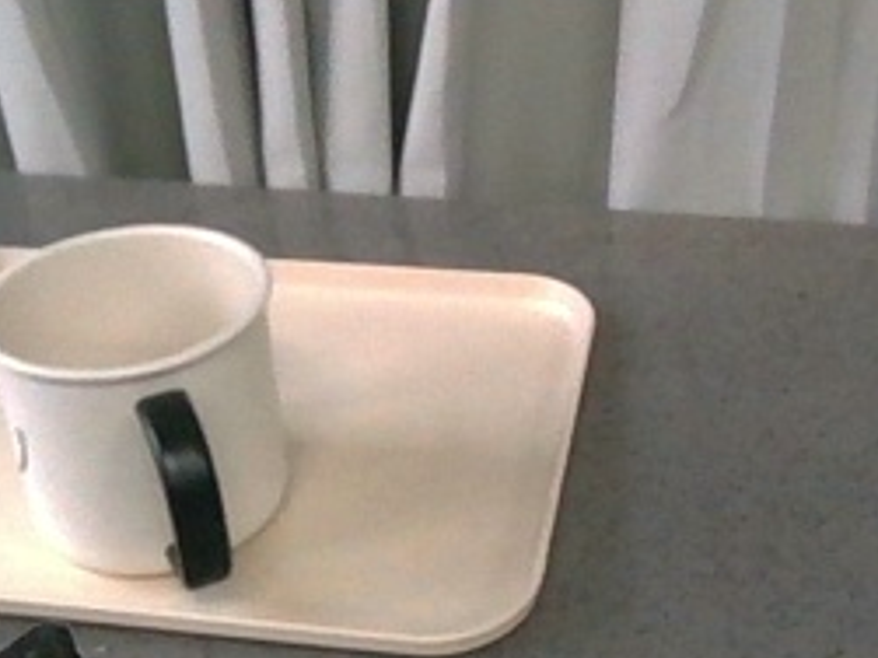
How wide is the mug, for grasping purposes?
A: 4 cm
B: 8 cm
B
The mug — real length?
A: 1 cm
B: 12 cm
C: 6 cm
D: 3 cm
B
Estimate depth: the mug.
A: 196 cm
B: 44 cm
C: 93 cm
D: 21 cm
B
